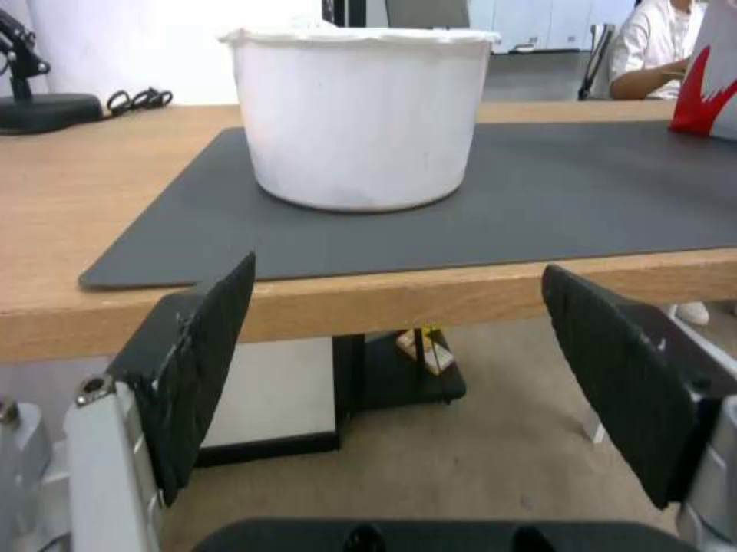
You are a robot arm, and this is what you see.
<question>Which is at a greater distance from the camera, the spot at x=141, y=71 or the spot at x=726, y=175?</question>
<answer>The spot at x=141, y=71.</answer>
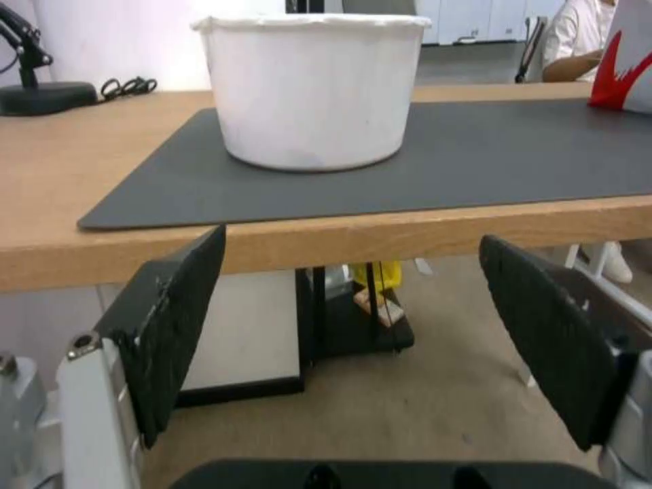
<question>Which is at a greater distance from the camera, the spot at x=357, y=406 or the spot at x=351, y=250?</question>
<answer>The spot at x=357, y=406.</answer>
